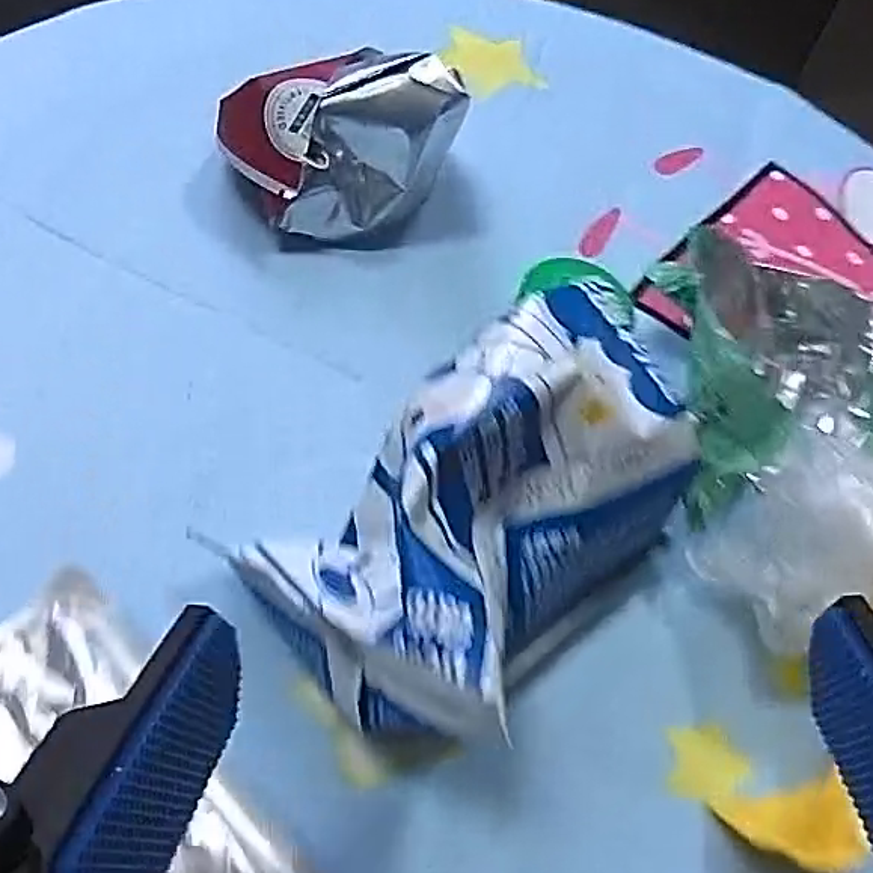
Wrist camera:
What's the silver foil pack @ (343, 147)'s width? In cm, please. 6.9
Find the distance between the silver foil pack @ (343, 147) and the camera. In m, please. 0.263
